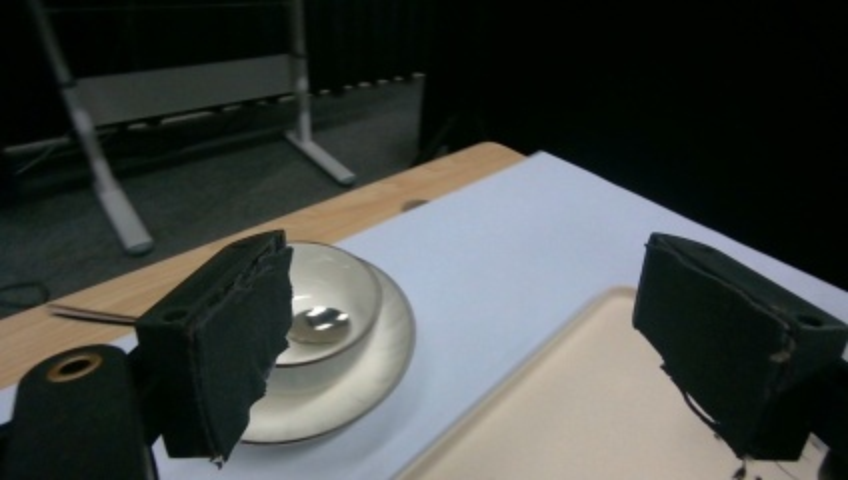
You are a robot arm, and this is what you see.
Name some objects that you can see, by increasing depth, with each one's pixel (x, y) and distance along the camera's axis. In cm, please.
white saucer plate: [277, 419]; 27.7 cm
silver metal spoon: [319, 325]; 31.8 cm
beige tray: [597, 401]; 33.0 cm
white bowl: [321, 275]; 33.1 cm
metal stand: [129, 227]; 133.2 cm

